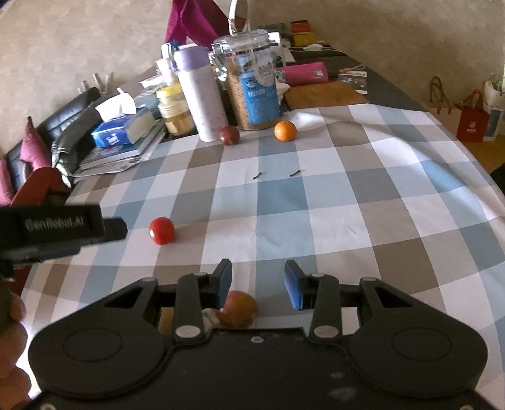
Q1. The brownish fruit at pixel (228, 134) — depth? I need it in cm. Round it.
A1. That's 41 cm.

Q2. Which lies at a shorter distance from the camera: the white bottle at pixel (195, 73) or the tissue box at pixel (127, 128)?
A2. The white bottle sits closer.

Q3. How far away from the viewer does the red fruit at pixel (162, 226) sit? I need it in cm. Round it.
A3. Looks like 28 cm.

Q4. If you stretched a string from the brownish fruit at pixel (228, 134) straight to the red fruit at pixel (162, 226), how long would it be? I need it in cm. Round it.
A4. I get 21 cm.

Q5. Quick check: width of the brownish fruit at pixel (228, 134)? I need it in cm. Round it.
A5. 4 cm wide.

